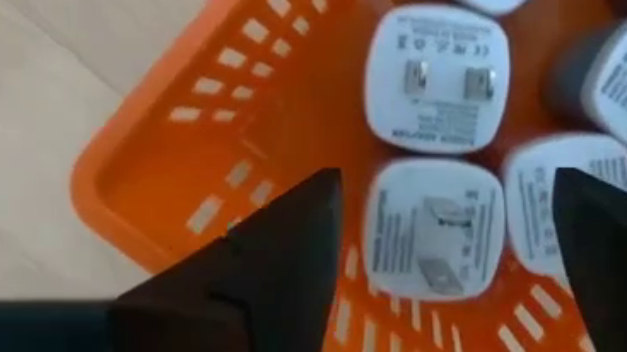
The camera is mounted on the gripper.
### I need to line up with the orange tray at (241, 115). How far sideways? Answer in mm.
47mm left, approximately.

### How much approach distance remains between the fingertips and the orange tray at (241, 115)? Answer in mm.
Something like 27mm.

